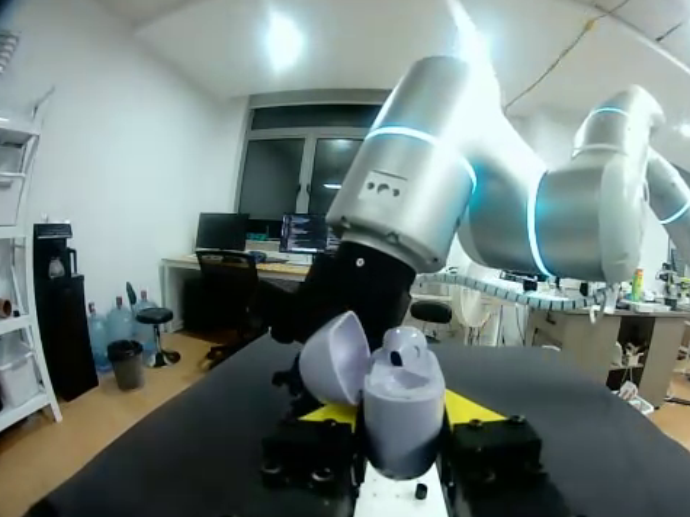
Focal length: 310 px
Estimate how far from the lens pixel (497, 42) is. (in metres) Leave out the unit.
1.604
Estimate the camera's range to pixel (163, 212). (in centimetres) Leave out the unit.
241.3
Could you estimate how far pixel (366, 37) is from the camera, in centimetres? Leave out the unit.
191.3
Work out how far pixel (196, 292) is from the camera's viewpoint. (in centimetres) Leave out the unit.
272.4
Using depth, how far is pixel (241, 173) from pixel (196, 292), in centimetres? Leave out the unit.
144.6
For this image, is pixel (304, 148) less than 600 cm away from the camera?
yep
